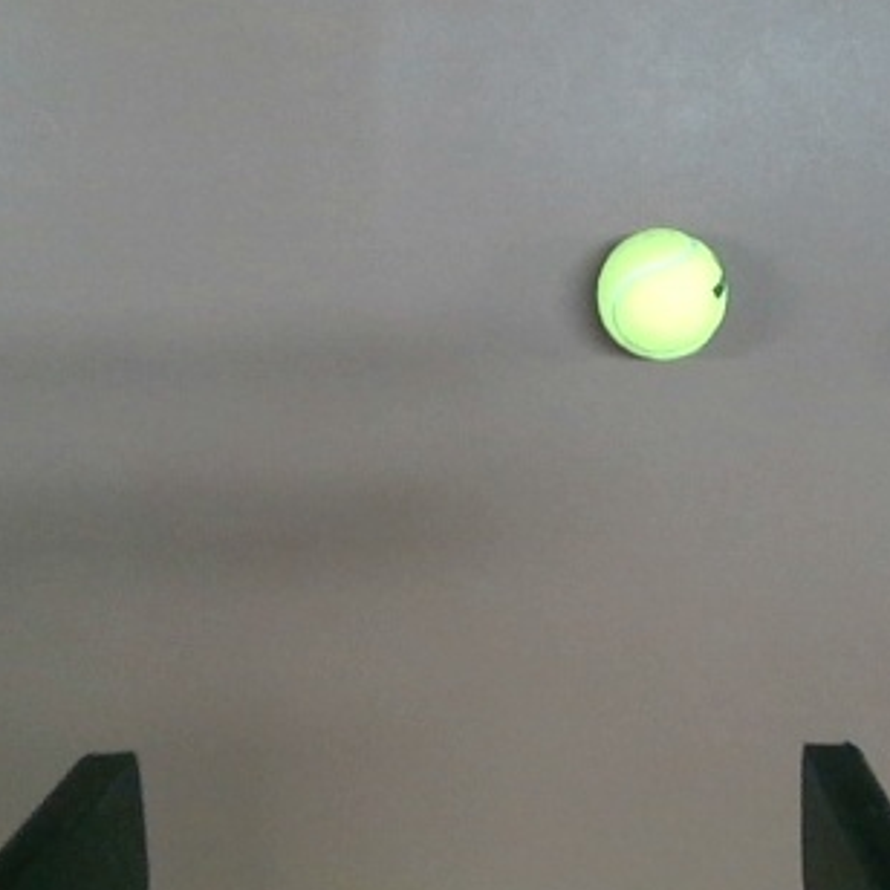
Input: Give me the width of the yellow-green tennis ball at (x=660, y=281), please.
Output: ~6.4 centimetres.
